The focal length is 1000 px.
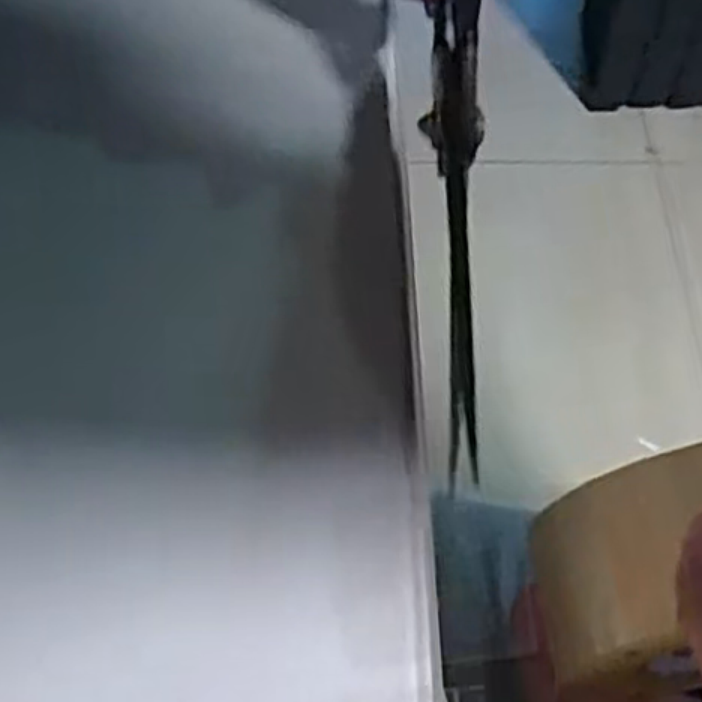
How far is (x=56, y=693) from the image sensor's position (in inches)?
10.53

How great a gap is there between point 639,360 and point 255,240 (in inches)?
42.95

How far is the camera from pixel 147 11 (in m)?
0.39

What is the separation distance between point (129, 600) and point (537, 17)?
4.258 ft

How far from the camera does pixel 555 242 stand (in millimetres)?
1368

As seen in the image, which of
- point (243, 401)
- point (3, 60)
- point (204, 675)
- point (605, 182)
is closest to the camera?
point (204, 675)

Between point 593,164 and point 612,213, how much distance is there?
7.4 centimetres

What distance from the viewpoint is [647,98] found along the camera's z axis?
141.3 centimetres

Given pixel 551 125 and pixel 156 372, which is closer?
pixel 156 372

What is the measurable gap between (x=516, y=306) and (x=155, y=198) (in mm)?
1053

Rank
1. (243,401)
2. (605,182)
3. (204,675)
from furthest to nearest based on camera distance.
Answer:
(605,182)
(243,401)
(204,675)

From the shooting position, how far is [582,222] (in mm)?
1367

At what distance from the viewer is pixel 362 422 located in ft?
1.00

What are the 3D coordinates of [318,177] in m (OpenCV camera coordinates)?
(-0.011, -0.061, 0.353)

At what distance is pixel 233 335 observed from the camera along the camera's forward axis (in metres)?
0.33

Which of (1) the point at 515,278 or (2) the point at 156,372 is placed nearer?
(2) the point at 156,372

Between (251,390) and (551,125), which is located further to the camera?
(551,125)

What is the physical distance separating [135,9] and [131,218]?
0.10 meters

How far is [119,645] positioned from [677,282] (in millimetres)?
1220

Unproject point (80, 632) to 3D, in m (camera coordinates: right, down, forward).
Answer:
(-0.070, 0.073, 0.273)

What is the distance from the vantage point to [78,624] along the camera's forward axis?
0.27m

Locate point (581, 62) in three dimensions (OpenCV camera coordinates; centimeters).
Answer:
(33.3, -41.7, 140.7)

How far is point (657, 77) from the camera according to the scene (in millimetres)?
1382
